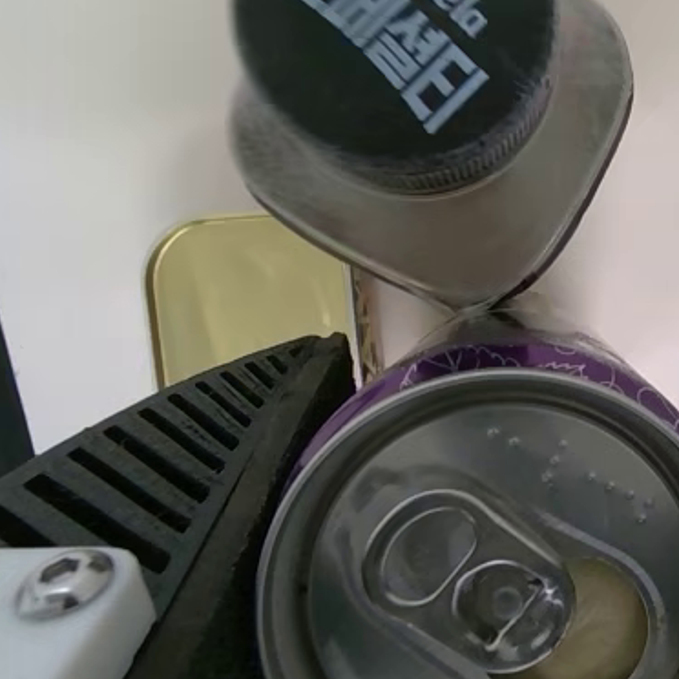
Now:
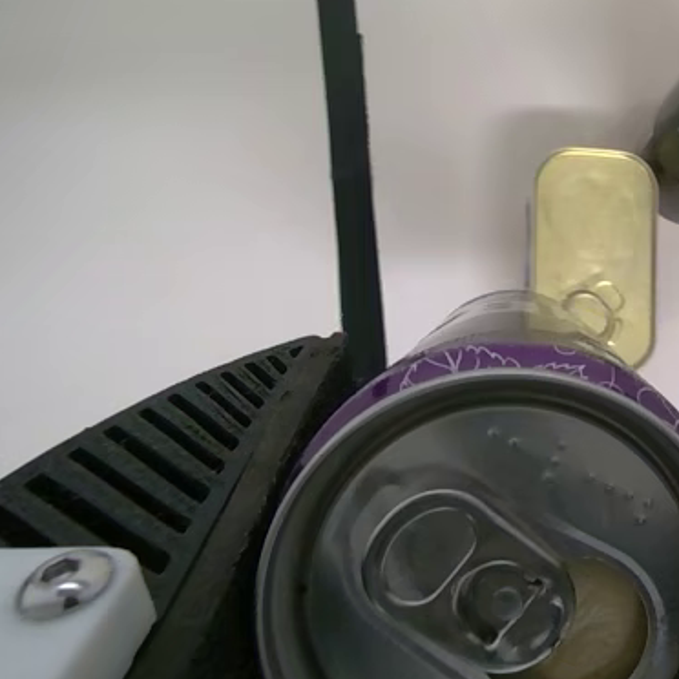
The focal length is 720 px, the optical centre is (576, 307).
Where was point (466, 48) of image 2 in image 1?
[100, 49]
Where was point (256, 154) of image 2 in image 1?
out of view
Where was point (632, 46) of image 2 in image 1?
hidden
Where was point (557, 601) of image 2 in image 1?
moved
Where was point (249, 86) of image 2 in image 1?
out of view
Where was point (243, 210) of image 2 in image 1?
out of view
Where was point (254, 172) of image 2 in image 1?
out of view
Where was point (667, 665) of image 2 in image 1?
moved
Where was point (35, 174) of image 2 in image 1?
out of view
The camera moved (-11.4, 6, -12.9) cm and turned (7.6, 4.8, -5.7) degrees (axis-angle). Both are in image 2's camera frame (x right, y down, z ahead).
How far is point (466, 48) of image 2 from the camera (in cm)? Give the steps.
Same point in image 1: (100, 49)
Lens distortion: too large to triangulate
Estimated depth: about 36.1 cm
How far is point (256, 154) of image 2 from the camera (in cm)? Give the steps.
Same point in image 1: out of view, so can't triangulate
Estimated depth: about 33.8 cm
